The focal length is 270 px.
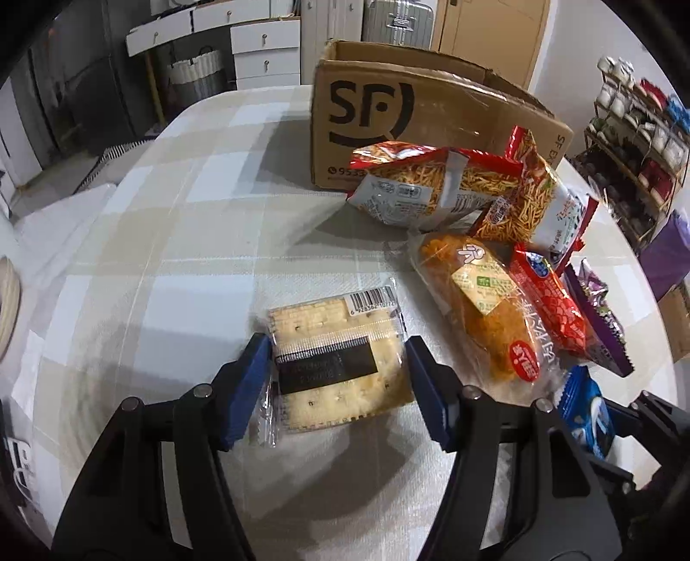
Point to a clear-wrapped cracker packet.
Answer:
(334,362)

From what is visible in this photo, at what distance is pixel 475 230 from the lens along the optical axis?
15.7 centimetres

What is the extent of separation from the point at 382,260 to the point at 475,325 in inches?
3.06

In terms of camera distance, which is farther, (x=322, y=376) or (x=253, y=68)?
(x=253, y=68)

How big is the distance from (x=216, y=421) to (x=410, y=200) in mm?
137

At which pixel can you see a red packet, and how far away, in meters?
[550,302], 0.117 meters

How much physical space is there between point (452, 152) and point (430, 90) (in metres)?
0.061

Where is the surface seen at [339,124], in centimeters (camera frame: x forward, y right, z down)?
(16.5, 0.2, -10.3)

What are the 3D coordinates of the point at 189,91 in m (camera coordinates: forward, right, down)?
(1.163, -0.904, -1.111)

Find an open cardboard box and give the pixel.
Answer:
(387,107)

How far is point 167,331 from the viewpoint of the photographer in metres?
0.140

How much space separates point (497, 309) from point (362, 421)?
0.091 meters

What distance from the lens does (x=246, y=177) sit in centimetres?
22.6

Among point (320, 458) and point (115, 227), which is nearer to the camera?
point (320, 458)

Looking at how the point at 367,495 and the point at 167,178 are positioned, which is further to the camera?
the point at 167,178

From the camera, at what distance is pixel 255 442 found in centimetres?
11.0

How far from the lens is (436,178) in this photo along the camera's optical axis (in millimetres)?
129

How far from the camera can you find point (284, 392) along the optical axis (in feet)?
0.369

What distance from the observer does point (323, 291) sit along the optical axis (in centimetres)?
16.3

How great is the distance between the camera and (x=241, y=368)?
3.39 inches

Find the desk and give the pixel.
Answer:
(173, 242)
